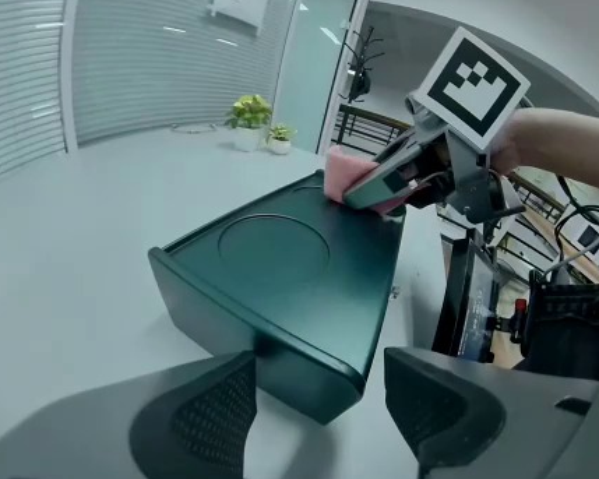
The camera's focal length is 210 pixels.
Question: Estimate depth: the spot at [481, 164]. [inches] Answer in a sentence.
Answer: From the viewpoint of this photo, the spot at [481, 164] is 4.7 in away.

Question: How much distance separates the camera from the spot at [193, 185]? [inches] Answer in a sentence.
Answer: Looking through the camera, the spot at [193, 185] is about 13.7 in away.

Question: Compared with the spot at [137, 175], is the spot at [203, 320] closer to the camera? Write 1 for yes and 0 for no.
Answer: 1

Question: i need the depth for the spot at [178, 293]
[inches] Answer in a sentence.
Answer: By my estimate, the spot at [178, 293] is 4.3 in from the camera.

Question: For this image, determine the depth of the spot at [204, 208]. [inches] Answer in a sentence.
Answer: In camera coordinates, the spot at [204, 208] has a depth of 11.5 in.

